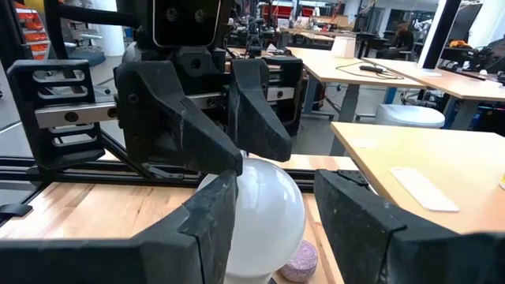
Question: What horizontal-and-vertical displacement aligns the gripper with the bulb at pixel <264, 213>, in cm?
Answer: Left: 0.5 centimetres, then down: 1.5 centimetres

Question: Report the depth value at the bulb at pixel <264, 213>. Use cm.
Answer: 11.5 centimetres

